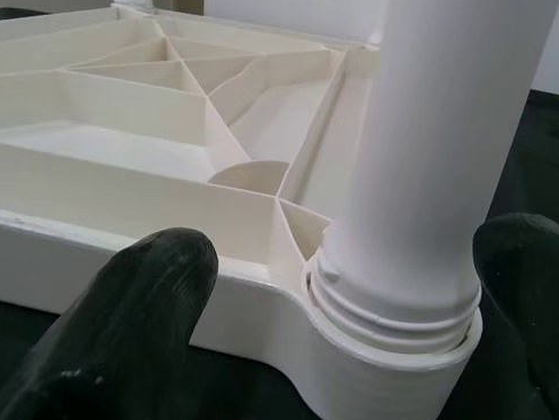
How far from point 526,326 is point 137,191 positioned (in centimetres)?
14.4

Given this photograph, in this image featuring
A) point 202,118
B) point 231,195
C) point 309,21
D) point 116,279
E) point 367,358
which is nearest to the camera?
point 116,279

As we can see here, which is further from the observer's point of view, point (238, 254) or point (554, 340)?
point (238, 254)

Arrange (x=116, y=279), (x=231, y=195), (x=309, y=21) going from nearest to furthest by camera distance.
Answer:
1. (x=116, y=279)
2. (x=231, y=195)
3. (x=309, y=21)

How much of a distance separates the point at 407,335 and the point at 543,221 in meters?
0.043

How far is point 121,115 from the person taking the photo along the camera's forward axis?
0.960ft

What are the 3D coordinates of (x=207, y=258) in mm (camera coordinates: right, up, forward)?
(-14, -9, 95)

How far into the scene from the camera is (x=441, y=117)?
9.4 cm

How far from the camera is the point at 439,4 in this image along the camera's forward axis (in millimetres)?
85

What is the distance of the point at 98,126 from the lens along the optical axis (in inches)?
11.73

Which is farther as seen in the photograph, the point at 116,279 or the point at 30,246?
the point at 30,246

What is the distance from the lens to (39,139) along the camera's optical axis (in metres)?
0.275

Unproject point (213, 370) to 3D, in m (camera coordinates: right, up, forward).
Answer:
(-0.020, -0.048, 0.144)

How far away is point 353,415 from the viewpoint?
122 millimetres

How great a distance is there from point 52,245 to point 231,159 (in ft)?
0.309

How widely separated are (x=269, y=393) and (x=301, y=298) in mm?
35

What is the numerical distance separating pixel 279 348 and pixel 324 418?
0.022m

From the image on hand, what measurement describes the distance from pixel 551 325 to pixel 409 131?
46mm

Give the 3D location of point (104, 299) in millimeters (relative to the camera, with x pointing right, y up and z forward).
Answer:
(-24, -12, 67)

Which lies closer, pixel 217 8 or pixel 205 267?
pixel 205 267

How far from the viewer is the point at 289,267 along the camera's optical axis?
14.5 cm

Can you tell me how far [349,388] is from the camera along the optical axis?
119 mm

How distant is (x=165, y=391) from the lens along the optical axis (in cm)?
7.3
